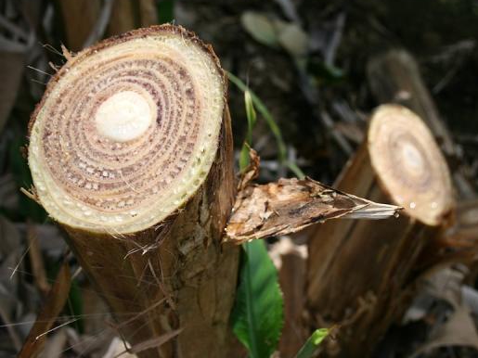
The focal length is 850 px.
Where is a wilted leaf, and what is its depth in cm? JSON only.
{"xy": [293, 208], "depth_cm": 59.6}
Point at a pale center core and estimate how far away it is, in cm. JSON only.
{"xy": [123, 117], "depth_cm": 55.1}
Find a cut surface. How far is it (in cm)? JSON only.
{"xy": [127, 131], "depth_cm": 54.8}
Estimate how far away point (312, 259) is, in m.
0.879
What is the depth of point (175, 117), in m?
0.548
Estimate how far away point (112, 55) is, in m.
0.571
